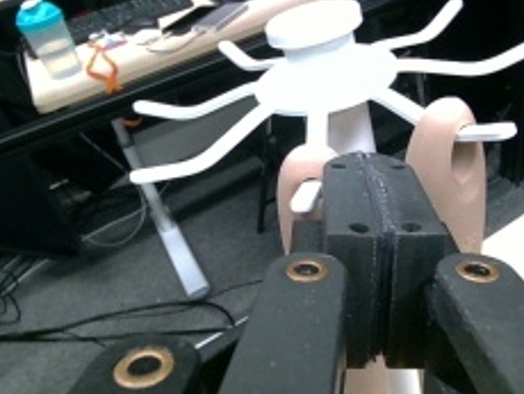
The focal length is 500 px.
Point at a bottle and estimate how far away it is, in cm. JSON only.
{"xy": [39, 21], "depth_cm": 103.0}
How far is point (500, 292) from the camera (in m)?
0.07
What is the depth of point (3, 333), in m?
1.53
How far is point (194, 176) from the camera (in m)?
2.07
